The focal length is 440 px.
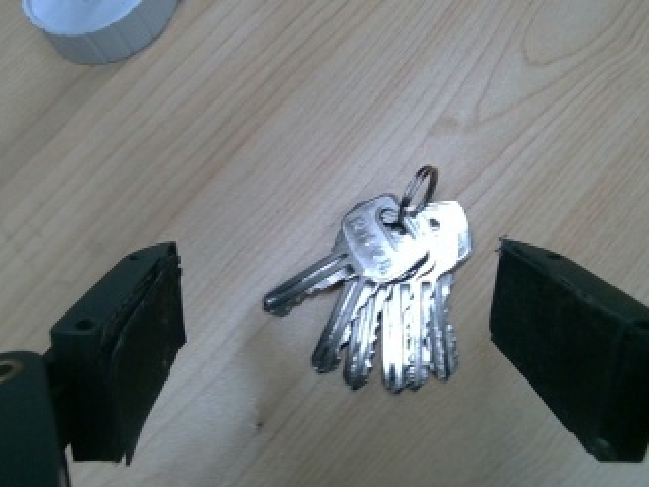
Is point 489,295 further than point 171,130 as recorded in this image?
No

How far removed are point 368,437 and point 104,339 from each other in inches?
3.30

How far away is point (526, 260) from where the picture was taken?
8.8 centimetres

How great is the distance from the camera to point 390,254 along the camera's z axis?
0.13 m

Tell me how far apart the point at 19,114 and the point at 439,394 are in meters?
0.18

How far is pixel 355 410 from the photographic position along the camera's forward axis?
125 millimetres

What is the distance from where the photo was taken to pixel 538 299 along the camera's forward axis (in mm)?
85

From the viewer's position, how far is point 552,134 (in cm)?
14.3

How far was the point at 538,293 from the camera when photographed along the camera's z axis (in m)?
0.08

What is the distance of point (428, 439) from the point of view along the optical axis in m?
0.12

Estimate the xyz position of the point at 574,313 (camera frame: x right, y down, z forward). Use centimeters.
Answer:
(4.1, 1.2, 7.6)

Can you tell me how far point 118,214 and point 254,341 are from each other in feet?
0.22

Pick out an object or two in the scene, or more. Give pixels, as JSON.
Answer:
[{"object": "small ring", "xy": [416, 185]}]

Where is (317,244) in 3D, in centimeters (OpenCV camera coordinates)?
(-0.3, 0.0, 13.9)

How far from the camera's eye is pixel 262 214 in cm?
14.4

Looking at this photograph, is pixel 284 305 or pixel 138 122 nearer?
pixel 284 305

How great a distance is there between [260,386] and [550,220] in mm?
99

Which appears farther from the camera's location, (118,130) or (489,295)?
(118,130)
